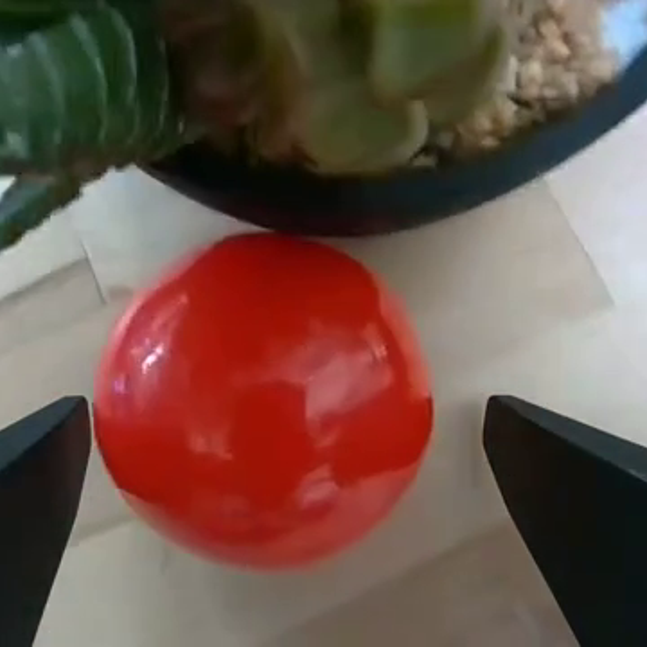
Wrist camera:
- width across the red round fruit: 4.9 centimeters
